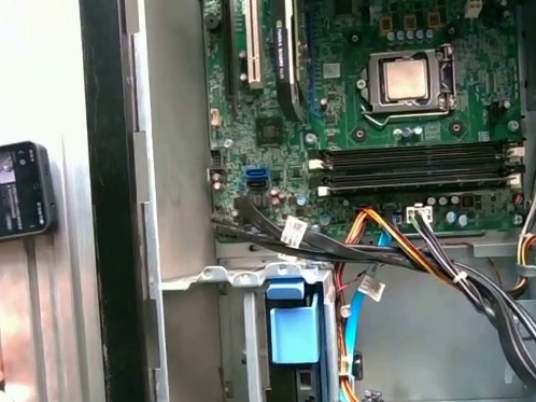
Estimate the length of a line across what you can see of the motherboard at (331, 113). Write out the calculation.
Physical span ≈ 24.1 cm
Edges: (210, 113), (520, 113)
Apparent span = 520 - 210 = 310 px
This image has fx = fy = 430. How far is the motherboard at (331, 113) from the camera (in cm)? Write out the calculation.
Distance = focal length * physical span / apparent span = 430 * 24.1 / 310 = 33.4 cm
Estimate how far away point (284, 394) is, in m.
0.206
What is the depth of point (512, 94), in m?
0.325
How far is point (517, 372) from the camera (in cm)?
23.3
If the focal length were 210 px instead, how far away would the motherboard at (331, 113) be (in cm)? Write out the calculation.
Distance = focal length * physical span / apparent span = 210 * 24.1 / 310 = 16.3 cm
